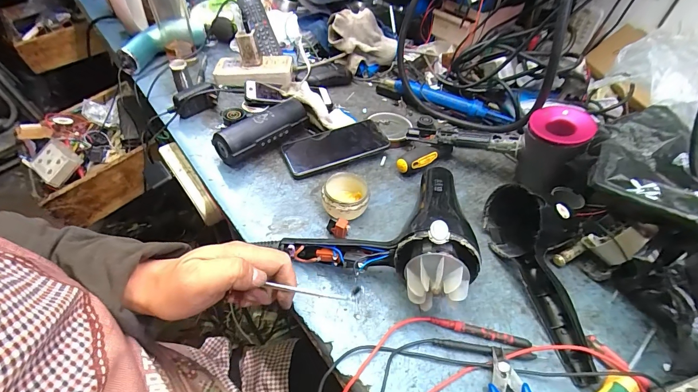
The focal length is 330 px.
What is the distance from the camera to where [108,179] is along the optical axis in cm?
65.0

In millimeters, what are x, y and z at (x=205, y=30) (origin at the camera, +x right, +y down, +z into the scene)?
(-318, -367, 731)

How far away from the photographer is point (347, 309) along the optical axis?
355 millimetres

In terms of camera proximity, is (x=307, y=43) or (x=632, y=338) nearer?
(x=632, y=338)

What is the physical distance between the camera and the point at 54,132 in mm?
773

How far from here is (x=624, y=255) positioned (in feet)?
1.214

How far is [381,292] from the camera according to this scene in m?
0.372

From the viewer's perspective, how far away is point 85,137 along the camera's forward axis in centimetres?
72.2

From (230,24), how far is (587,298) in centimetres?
81.1

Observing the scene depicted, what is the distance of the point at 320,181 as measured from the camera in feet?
1.630

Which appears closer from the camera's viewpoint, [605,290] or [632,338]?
[632,338]

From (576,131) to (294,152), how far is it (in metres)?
0.398

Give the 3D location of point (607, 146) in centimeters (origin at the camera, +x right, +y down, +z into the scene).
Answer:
(30.7, -5.9, 39.5)

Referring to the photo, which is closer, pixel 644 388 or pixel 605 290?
pixel 644 388

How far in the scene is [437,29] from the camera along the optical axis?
75.4 centimetres

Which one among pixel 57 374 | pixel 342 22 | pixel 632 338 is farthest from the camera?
pixel 342 22

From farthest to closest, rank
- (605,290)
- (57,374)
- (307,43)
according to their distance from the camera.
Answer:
(307,43)
(605,290)
(57,374)

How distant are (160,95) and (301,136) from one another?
0.911 feet

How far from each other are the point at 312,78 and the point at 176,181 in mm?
322

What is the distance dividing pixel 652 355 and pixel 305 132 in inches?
20.32

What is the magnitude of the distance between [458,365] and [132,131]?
719 millimetres

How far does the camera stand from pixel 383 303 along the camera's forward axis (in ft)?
1.193

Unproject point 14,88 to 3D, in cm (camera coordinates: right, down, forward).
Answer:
(-137.4, -44.1, 134.9)
